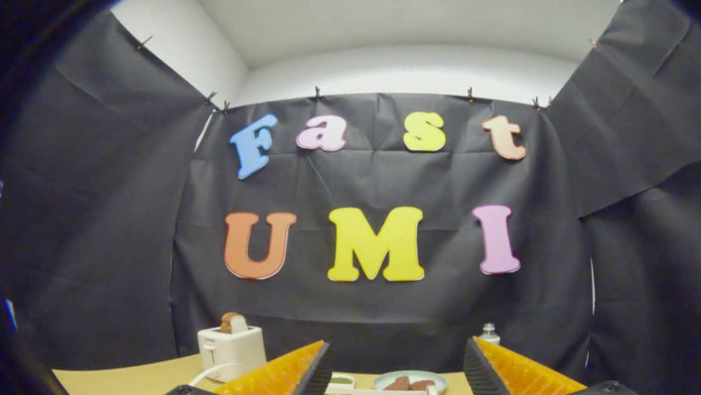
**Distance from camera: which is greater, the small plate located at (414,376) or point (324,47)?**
point (324,47)

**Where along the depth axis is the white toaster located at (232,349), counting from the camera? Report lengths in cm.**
51.5

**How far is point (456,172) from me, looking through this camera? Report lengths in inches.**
40.2

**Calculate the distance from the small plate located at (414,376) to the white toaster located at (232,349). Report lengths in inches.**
20.0

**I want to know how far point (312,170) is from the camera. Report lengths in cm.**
109.2

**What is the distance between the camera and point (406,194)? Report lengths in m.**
1.000

